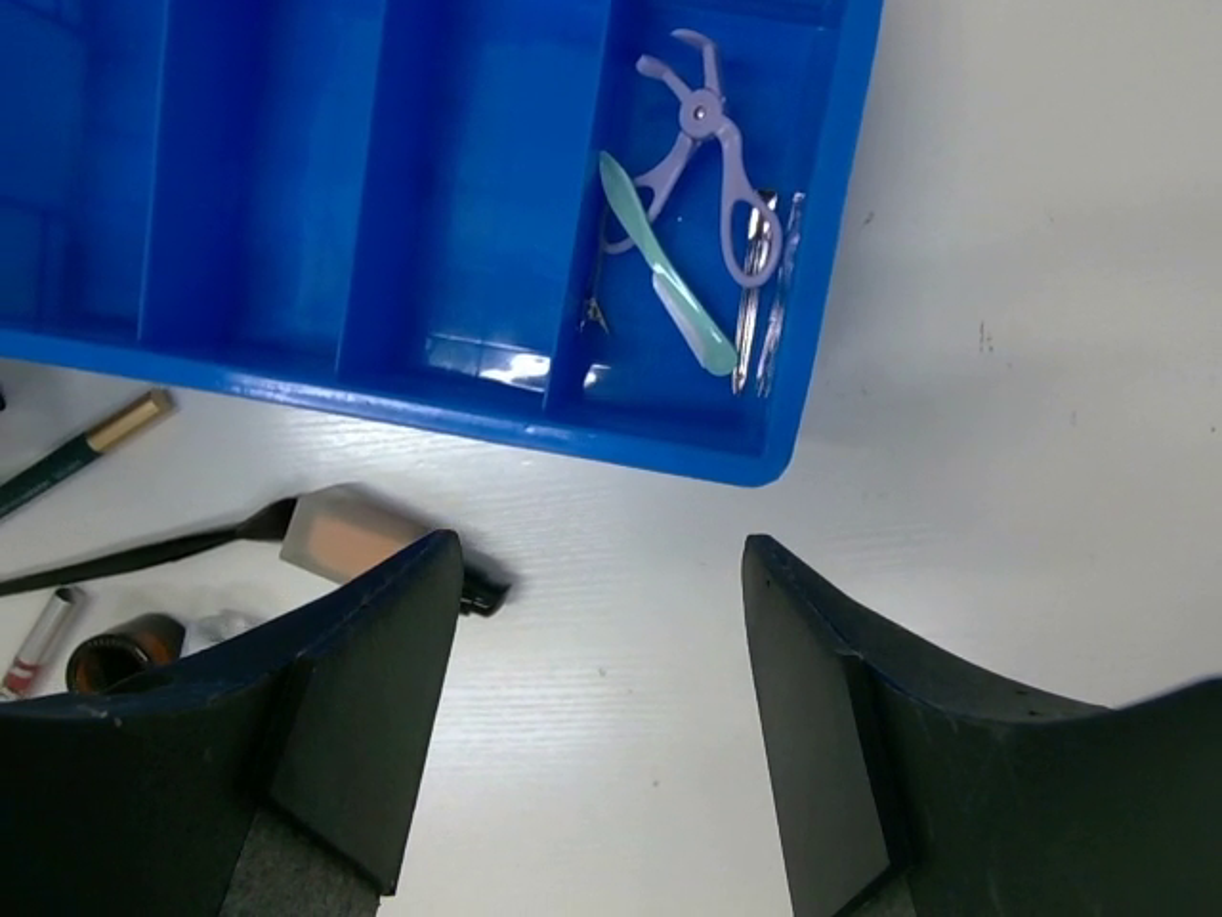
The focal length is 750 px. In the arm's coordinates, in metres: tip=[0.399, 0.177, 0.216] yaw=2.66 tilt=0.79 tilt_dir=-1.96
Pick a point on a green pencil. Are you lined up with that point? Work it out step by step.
Green pencil: at (83, 449)
Spot straight below the gripper: (644, 478)
Error right in the picture: about -0.275 m
Error up in the picture: about 0.002 m
Picture right, in the arm's axes = (cos(yaw), sin(yaw)) = (cos(2.66), sin(2.66)) = (-0.886, 0.463)
Picture up, in the arm's axes = (-sin(yaw), cos(yaw)) = (-0.463, -0.886)
Move = error right * picture right + error up * picture up = -0.275 * (-0.886, 0.463) + 0.002 * (-0.463, -0.886) = (0.243, -0.129) m
Goal = tip + move = (0.399, 0.177) + (0.243, -0.129) = (0.642, 0.048) m
Length of the move = sqrt(0.243^2 + (-0.129)^2) = 0.275 m
Lined up (within 0.02 m)? 0.275 >= 0.02, so no
